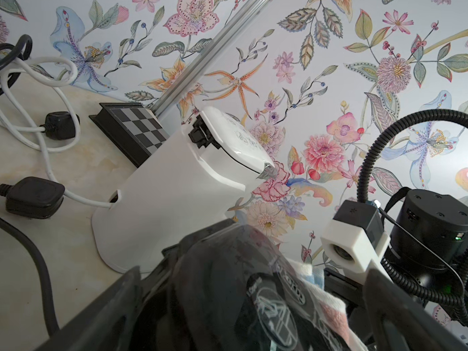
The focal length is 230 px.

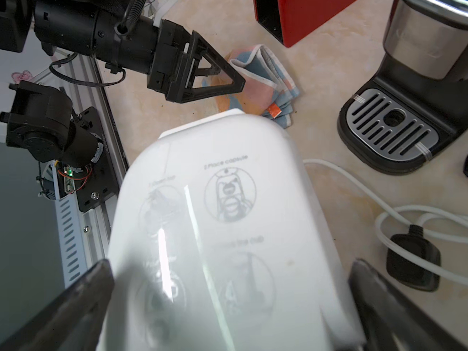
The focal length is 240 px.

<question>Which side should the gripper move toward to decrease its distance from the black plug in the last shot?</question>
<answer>Right.</answer>
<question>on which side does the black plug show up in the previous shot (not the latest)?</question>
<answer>Left.</answer>
